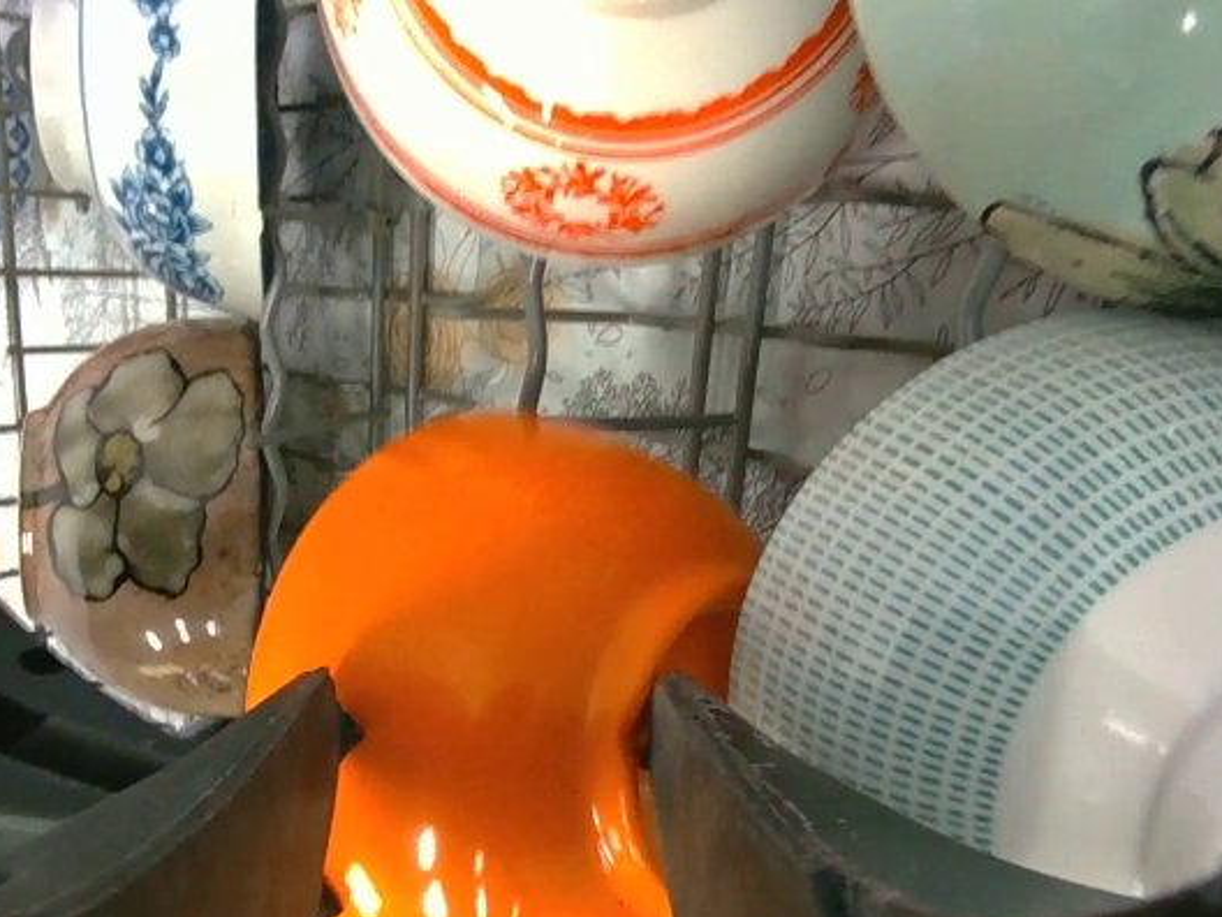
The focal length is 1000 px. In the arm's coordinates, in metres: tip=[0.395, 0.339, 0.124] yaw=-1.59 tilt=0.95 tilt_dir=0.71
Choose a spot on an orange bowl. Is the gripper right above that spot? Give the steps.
Orange bowl: pixel (519, 568)
Going straight down, the gripper lands at: (492, 690)
Offset right in the picture ≈ 0.002 m
Offset up in the picture ≈ 0.018 m
Picture right, in the arm's axes = (cos(yaw), sin(yaw)) = (cos(-1.59), sin(-1.59)) = (-0.019, -1.000)
Picture up, in the arm's axes = (-sin(yaw), cos(yaw)) = (1.000, -0.019)
Move = offset right * picture right + offset up * picture up = 0.002 * (-0.019, -1.000) + 0.018 * (1.000, -0.019) = (0.018, -0.002) m
Goal = tip + move = (0.395, 0.339) + (0.018, -0.002) = (0.413, 0.337) m
Distance to move = sqrt(0.018^2 + (-0.002)^2) = 0.018 m
Lined up (within 0.02 m)? 0.018 < 0.02, so yes
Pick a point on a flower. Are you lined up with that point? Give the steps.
Flower: pixel (144, 429)
Going straight down, the gripper lands at: (492, 690)
Offset right in the picture ≈ -0.158 m
Offset up in the picture ≈ 0.028 m
Picture right, in the arm's axes = (cos(yaw), sin(yaw)) = (cos(-1.59), sin(-1.59)) = (-0.019, -1.000)
Picture up, in the arm's axes = (-sin(yaw), cos(yaw)) = (1.000, -0.019)
Move = offset right * picture right + offset up * picture up = -0.158 * (-0.019, -1.000) + 0.028 * (1.000, -0.019) = (0.031, 0.157) m
Goal = tip + move = (0.395, 0.339) + (0.031, 0.157) = (0.426, 0.496) m
Distance to move = sqrt(0.031^2 + 0.157^2) = 0.160 m
Lined up (within 0.02 m)? 0.160 >= 0.02, so no
